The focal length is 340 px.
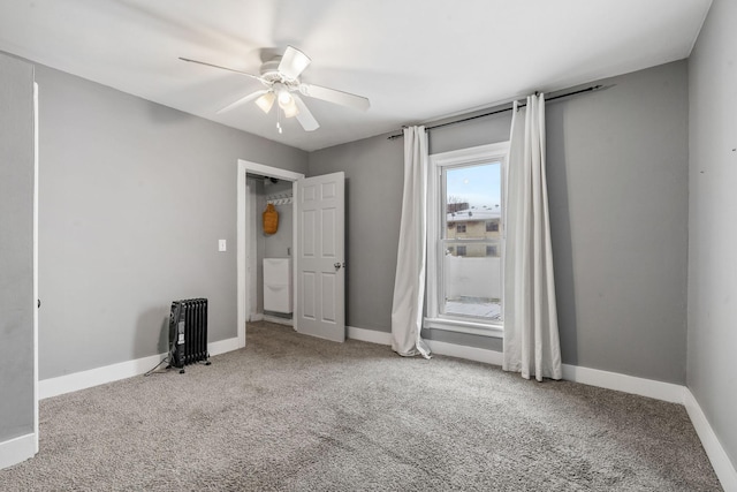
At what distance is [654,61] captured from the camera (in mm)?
2559

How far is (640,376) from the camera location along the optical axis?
104 inches

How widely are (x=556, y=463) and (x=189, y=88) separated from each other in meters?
3.79

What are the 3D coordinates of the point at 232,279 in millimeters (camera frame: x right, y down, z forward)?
(-1564, 383, 3932)

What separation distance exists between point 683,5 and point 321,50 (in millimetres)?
2187

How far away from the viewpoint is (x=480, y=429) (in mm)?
2180

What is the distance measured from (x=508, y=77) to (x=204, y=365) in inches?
150

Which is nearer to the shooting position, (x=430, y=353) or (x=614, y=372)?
(x=614, y=372)

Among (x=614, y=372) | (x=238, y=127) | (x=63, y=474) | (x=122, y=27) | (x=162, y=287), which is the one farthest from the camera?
(x=238, y=127)

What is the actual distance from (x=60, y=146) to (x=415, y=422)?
3.40m

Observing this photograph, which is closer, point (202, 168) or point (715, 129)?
point (715, 129)

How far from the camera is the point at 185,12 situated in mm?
2043

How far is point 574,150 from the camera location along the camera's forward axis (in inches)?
116

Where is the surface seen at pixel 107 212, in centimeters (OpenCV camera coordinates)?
(-227, -29, 298)

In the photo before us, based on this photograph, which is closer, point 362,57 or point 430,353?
point 362,57

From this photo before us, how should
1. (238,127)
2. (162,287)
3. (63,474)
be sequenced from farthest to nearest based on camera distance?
1. (238,127)
2. (162,287)
3. (63,474)

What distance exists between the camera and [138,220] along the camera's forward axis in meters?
3.19

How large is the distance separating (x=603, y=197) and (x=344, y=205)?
277cm

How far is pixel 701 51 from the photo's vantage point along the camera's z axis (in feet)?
7.14

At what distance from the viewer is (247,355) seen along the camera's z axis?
12.1 ft

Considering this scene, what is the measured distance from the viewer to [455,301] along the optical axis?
3.84m

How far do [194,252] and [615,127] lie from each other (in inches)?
160

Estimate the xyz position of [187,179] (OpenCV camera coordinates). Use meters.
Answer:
(-1.88, -0.69, 3.55)
